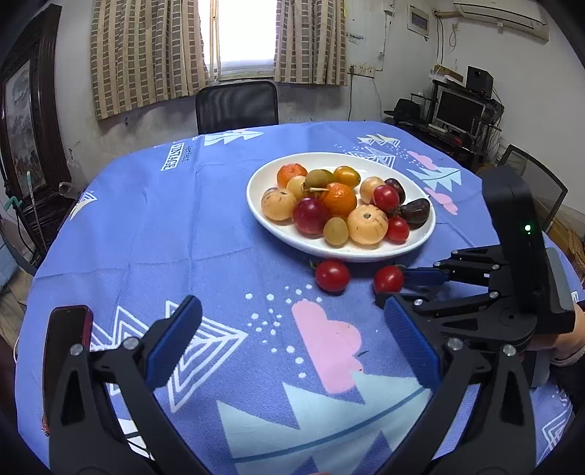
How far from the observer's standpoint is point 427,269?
7.17 inches

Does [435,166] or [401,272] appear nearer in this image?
[401,272]

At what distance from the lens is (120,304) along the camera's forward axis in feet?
0.560

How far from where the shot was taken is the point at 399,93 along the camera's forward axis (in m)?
1.376

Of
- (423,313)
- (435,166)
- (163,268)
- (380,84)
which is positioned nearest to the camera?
(423,313)

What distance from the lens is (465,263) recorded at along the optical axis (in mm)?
157

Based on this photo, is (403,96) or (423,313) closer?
(423,313)

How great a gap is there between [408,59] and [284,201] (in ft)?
6.131

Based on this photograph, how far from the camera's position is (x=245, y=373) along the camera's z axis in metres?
0.143

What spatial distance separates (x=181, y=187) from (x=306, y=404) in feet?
1.178

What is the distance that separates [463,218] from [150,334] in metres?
0.422

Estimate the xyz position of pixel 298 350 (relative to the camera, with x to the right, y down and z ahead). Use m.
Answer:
(0.005, 0.094, 0.161)

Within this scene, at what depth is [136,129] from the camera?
0.996m

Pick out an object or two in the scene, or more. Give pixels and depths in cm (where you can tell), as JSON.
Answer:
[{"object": "dark phone", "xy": [66, 347]}, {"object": "white plate", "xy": [256, 190], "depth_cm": 29.1}, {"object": "black chair", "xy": [236, 106], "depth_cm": 99.5}, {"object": "monitor", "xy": [453, 110], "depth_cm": 120.9}]

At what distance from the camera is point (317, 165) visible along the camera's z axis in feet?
1.232

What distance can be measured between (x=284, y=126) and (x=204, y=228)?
46.3 centimetres

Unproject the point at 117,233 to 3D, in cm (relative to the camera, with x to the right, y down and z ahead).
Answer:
(-24.8, 0.2, 24.8)

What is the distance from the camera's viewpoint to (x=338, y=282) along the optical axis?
0.637 ft
